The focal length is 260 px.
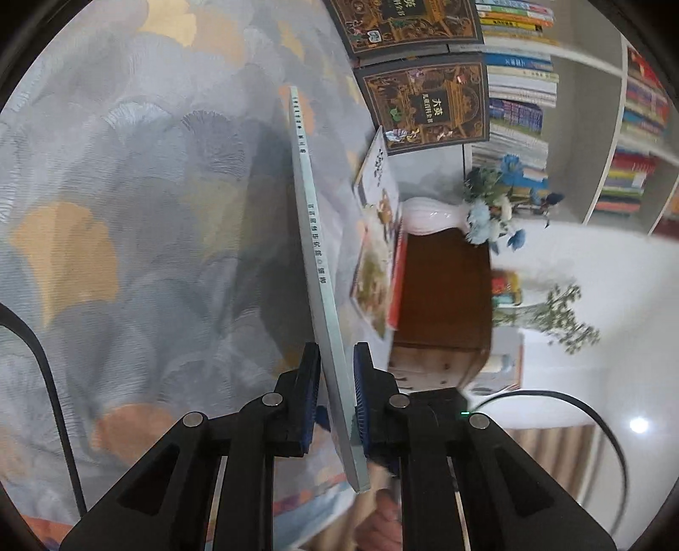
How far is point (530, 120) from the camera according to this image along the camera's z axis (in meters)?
0.38

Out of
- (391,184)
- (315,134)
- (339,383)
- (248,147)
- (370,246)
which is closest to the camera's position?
(339,383)

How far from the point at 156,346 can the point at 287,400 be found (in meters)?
0.07

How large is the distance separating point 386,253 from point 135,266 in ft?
1.28

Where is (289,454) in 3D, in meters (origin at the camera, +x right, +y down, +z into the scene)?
(-0.014, 0.052, 0.066)

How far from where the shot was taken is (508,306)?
0.88 m

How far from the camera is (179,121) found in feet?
0.33

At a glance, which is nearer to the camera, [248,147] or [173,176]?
[173,176]

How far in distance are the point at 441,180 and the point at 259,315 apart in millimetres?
571

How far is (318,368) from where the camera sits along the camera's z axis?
0.11m

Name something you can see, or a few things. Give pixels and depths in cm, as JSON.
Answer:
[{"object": "brown cabinet", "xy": [441, 293], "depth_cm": 59.8}, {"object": "patterned tablecloth", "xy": [140, 221], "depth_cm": 9.2}, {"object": "thin pale grey picture book", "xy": [316, 259], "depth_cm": 11.7}]

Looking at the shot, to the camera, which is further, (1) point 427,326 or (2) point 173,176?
(1) point 427,326

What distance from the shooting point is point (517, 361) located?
978 mm

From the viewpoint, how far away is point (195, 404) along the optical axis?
120 millimetres

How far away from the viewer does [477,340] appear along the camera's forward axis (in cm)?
51.7

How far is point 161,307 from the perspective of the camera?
0.10 m

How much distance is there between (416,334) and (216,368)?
20.56 inches

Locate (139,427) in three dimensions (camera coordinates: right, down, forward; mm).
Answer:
(-96, 71, 85)
